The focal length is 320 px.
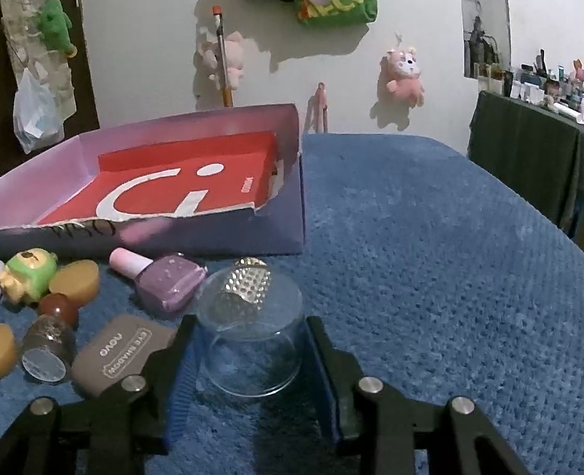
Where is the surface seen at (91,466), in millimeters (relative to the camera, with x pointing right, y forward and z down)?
(-38, 41, 46)

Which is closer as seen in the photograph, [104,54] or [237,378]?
[237,378]

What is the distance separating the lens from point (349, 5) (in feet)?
3.08

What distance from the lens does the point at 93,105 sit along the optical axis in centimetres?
121.6

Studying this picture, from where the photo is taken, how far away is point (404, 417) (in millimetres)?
65

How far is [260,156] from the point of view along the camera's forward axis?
37.1cm

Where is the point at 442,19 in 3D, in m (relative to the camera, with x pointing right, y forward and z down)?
(0.702, 1.054, -0.953)

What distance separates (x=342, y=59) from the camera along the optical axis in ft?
3.88

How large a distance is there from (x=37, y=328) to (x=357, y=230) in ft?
0.71

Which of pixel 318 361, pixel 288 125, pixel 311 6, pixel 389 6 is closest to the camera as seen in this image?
pixel 318 361

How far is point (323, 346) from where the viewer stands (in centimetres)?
9.7

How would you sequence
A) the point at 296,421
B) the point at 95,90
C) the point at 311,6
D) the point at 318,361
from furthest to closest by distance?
the point at 95,90, the point at 311,6, the point at 296,421, the point at 318,361

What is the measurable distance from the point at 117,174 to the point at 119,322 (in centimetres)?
31.7

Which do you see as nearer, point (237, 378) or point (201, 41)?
point (237, 378)

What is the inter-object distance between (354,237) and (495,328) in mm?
118

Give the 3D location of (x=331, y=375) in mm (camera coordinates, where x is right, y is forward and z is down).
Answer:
(12, 83, 38)

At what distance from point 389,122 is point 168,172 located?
1.20 m

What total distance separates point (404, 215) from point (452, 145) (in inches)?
54.23

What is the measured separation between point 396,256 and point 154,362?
0.17m

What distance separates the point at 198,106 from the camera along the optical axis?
4.209 ft

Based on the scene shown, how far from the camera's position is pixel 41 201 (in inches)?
11.66

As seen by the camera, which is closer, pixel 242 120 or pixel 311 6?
pixel 242 120

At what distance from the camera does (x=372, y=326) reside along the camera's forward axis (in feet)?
0.51
